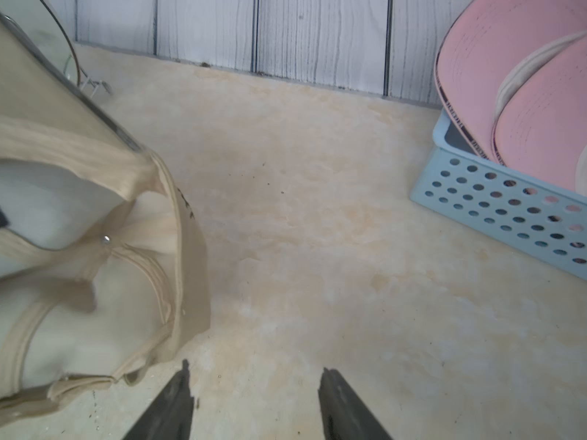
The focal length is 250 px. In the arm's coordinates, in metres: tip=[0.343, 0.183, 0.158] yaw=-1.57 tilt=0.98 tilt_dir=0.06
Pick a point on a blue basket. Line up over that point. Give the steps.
Blue basket: at (550, 222)
Where the gripper would land: (273, 380)
Gap right in the picture ≈ 0.233 m
Gap up in the picture ≈ 0.108 m
Picture right, in the arm's axes = (cos(yaw), sin(yaw)) = (cos(-1.57), sin(-1.57)) = (0.001, -1.000)
Picture up, in the arm's axes = (-sin(yaw), cos(yaw)) = (1.000, 0.001)
Move = gap right × picture right + gap up × picture up = 0.233 × (0.001, -1.000) + 0.108 × (1.000, 0.001) = (0.108, -0.233) m
New position = tip + move = (0.343, 0.183) + (0.108, -0.233) = (0.451, -0.050) m
Distance to move = √(0.108² + (-0.233)²) = 0.257 m
Lined up to begin with (within 0.02 m)? 0.257 ≥ 0.02, so no
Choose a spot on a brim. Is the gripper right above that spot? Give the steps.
Brim: at (503, 39)
Where the gripper would land: (273, 380)
Gap right in the picture ≈ 0.217 m
Gap up in the picture ≈ 0.253 m
Picture right, in the arm's axes = (cos(yaw), sin(yaw)) = (cos(-1.57), sin(-1.57)) = (0.001, -1.000)
Picture up, in the arm's axes = (-sin(yaw), cos(yaw)) = (1.000, 0.001)
Move = gap right × picture right + gap up × picture up = 0.217 × (0.001, -1.000) + 0.253 × (1.000, 0.001) = (0.253, -0.217) m
New position = tip + move = (0.343, 0.183) + (0.253, -0.217) = (0.596, -0.034) m
Distance to move = √(0.253² + (-0.217)²) = 0.333 m
Lined up (within 0.02 m)? 0.333 ≥ 0.02, so no
